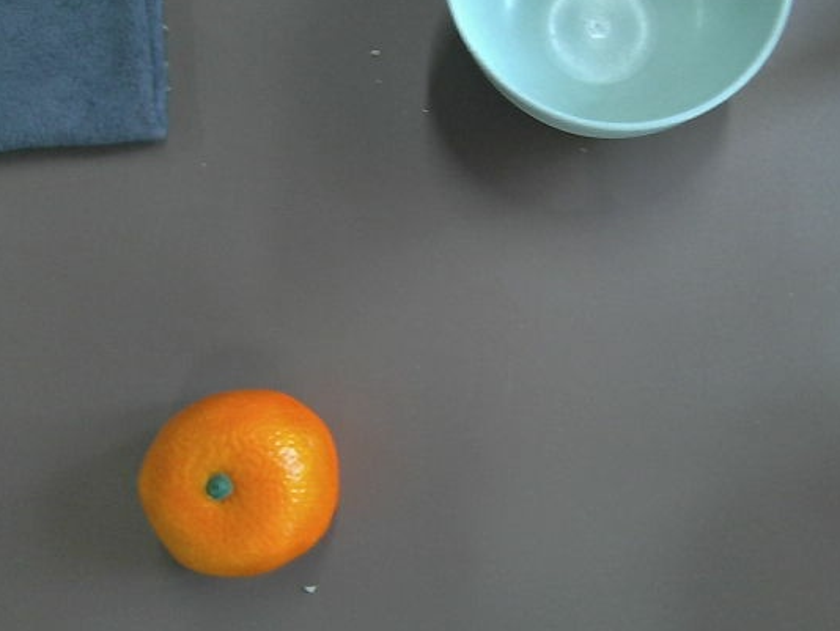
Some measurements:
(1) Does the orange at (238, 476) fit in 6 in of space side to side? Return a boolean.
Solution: true
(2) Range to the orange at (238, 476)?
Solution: 267 mm
